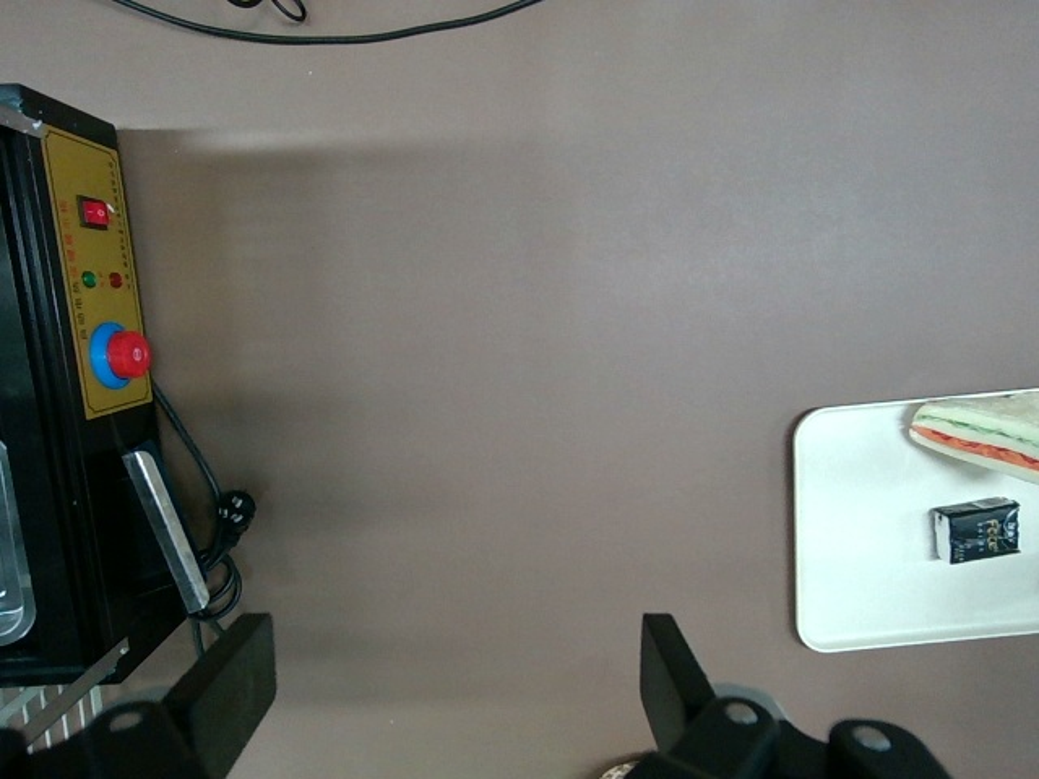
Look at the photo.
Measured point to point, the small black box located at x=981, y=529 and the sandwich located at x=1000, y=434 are 12.0 centimetres apart.
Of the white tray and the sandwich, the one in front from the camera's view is the sandwich.
